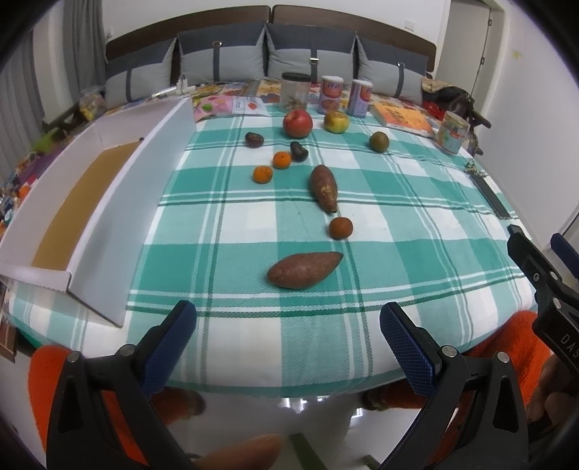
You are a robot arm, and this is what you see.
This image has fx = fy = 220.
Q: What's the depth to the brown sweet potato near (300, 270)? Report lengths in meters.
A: Around 0.231 m
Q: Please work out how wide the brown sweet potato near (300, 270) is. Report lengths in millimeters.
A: Around 37 mm
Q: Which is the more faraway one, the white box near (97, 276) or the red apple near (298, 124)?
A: The red apple
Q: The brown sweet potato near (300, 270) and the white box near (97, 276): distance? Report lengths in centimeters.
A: Around 21.6 cm
